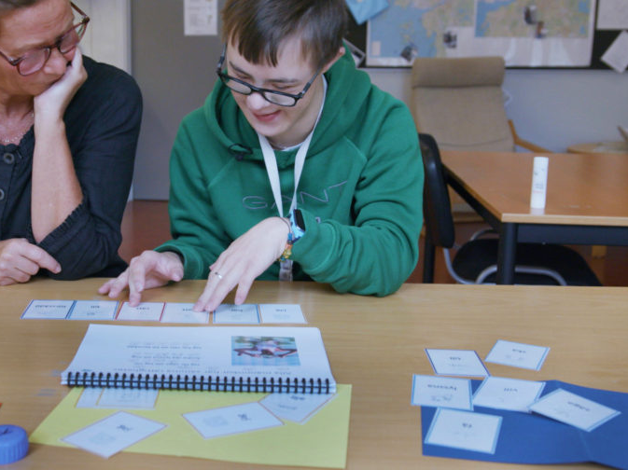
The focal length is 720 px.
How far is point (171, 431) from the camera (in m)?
0.751
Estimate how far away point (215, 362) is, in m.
0.928
